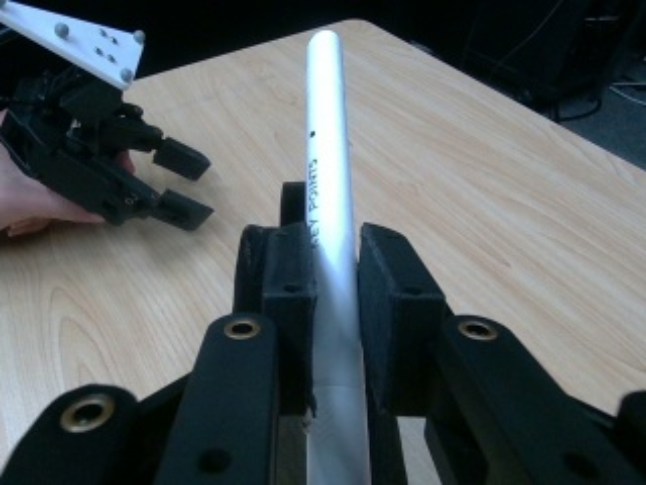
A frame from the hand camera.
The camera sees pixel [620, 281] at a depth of 32.4 cm.
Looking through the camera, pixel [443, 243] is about 34.1 cm away.
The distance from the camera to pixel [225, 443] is 4.9 cm.
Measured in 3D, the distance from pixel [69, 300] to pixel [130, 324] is 5.1 cm.
